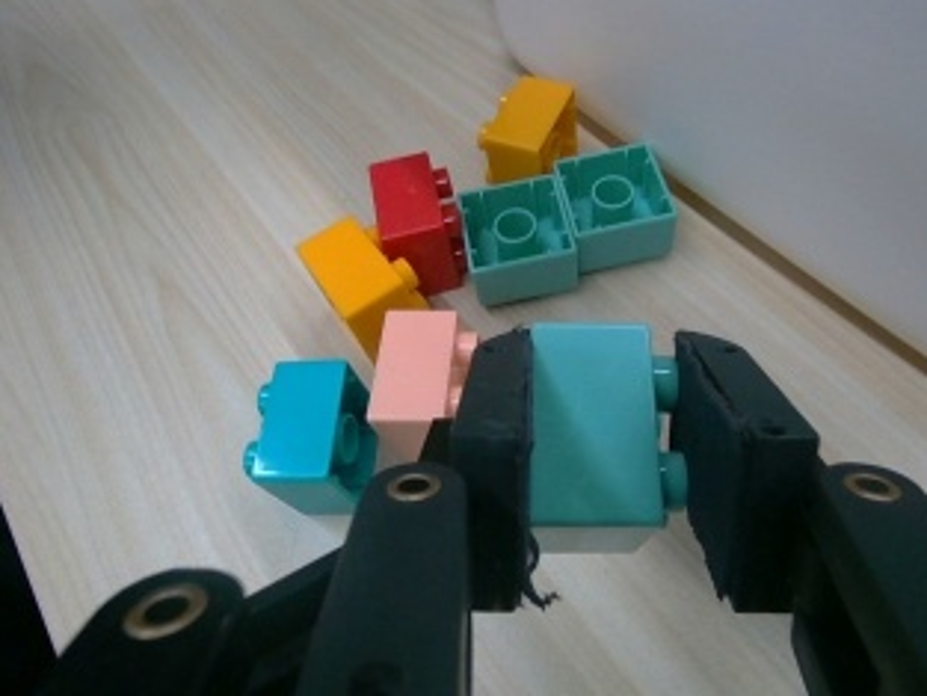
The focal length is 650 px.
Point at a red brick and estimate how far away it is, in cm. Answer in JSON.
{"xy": [416, 217], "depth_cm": 18.6}
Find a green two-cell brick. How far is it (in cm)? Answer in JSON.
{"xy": [564, 220], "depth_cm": 19.2}
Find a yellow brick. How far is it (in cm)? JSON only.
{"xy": [353, 282], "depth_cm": 17.6}
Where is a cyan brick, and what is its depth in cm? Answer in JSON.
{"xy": [309, 436], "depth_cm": 15.4}
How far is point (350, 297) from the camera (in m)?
0.173
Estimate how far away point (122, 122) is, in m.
0.264
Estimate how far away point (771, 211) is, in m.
0.185
